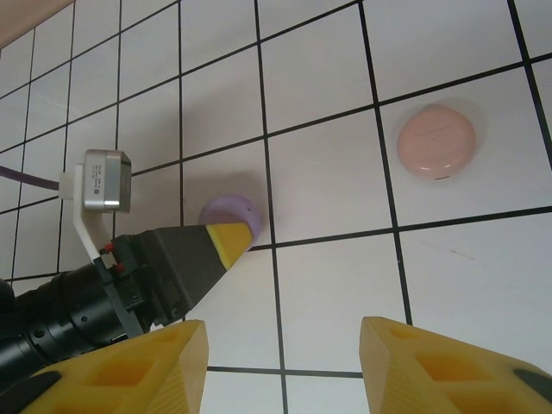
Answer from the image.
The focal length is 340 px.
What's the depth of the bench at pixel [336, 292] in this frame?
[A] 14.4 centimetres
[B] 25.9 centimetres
B
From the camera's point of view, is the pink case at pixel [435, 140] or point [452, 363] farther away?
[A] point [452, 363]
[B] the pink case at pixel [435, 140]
B
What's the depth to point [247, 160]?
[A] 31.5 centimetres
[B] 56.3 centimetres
A
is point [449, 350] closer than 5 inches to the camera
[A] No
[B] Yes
B
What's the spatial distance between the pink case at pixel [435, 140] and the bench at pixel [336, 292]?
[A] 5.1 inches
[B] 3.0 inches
A
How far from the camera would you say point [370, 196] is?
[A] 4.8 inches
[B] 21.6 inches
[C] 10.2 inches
C
